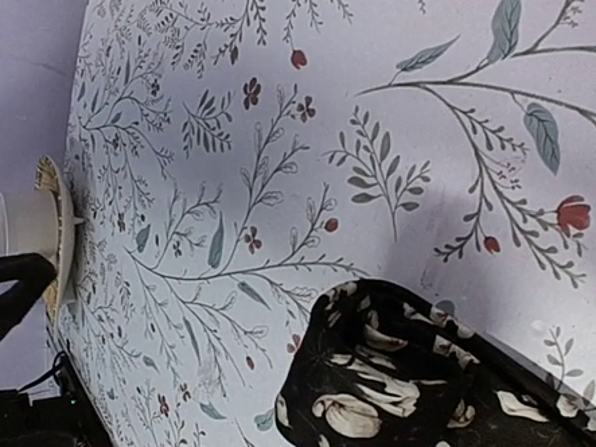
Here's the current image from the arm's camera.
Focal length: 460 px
> Could you estimate how far the surface at (584, 46) is from the camera?
11.8 cm
> Could you estimate how far the surface at (164, 292) is from the camera?
32.6 cm
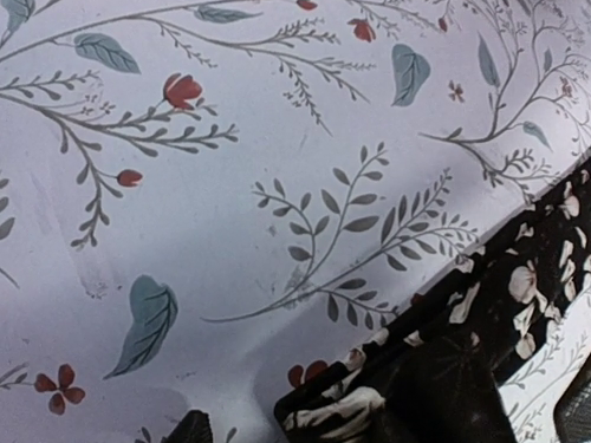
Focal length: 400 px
> Could you estimate how far the surface at (322, 269) is from the camera?
11.8 cm
> Could you estimate how far the surface at (514, 75) is from the camera?
18.5 cm
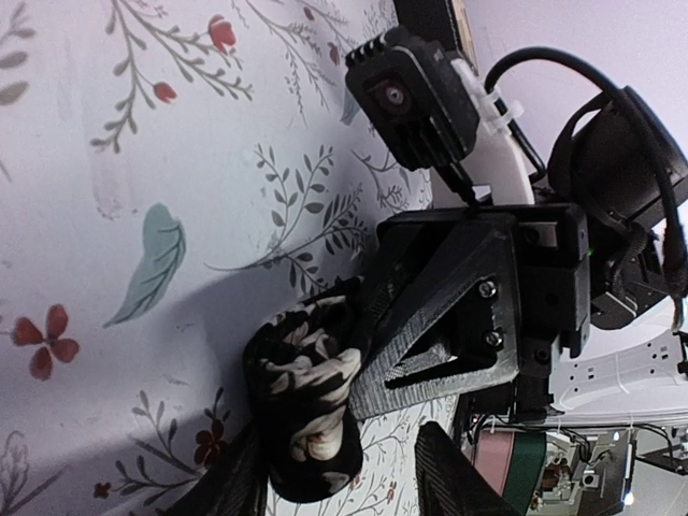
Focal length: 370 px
> Could you estimate how far the surface at (444, 20) is from the camera?
25.0 cm
> Could you estimate how far the surface at (125, 327) is from the camera?
6.3 cm
